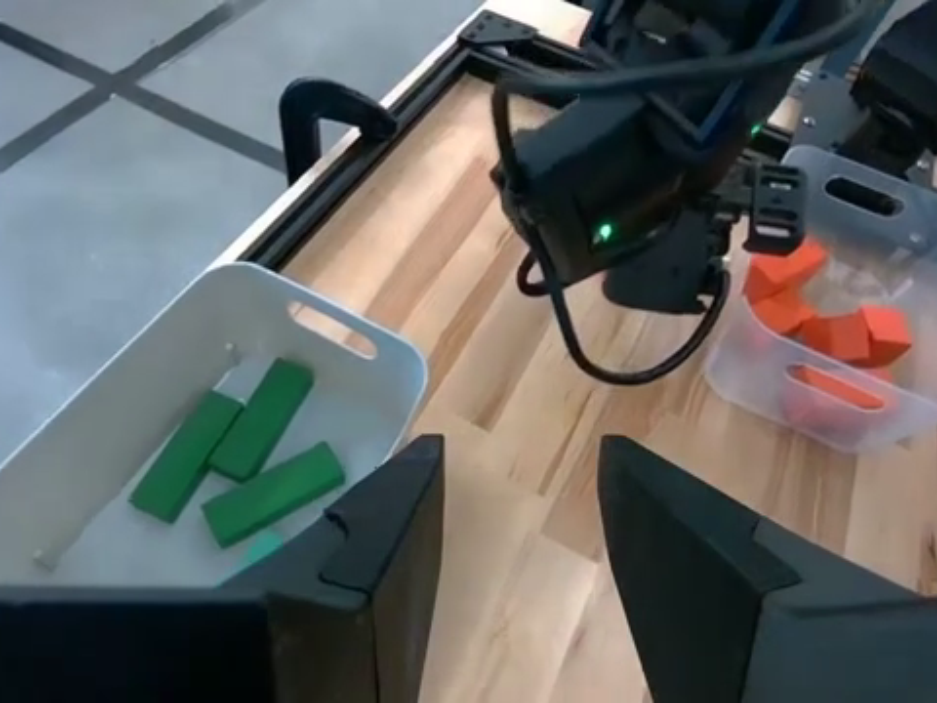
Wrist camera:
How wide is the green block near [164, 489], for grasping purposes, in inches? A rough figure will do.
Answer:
About 1 inch
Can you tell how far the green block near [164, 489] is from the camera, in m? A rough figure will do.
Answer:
About 0.34 meters
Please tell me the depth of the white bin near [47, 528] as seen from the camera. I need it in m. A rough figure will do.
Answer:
About 0.31 meters
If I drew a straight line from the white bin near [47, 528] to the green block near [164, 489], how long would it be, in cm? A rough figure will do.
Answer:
About 5 centimeters
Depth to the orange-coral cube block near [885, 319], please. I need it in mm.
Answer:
About 447 millimeters
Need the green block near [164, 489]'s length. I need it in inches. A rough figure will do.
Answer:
About 3 inches
